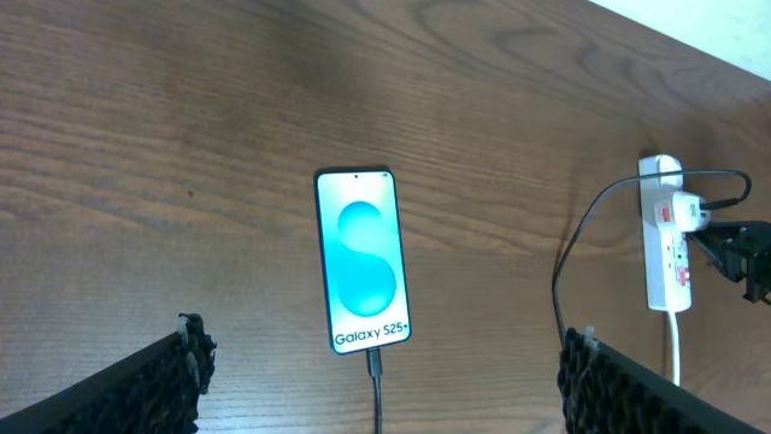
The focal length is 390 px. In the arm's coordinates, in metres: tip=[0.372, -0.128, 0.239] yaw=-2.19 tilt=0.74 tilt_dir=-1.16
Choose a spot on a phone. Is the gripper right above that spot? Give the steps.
Phone: pixel (357, 209)
Going straight down, the gripper lands at: (256, 302)
Offset right in the image ≈ 0.079 m
Offset up in the image ≈ 0.081 m
Image right, in the arm's axes = (cos(yaw), sin(yaw)) = (cos(-2.19), sin(-2.19)) = (-0.580, -0.814)
Image up, in the arm's axes = (-sin(yaw), cos(yaw)) = (0.814, -0.580)
Move = offset right × image right + offset up × image up = 0.079 × (-0.580, -0.814) + 0.081 × (0.814, -0.580) = (0.020, -0.111) m
Goal = tip + move = (0.372, -0.128) + (0.020, -0.111) = (0.392, -0.239) m
Length of the move = √(0.020² + (-0.111)²) = 0.113 m
Lined up (within 0.02 m)? 0.113 ≥ 0.02, so no
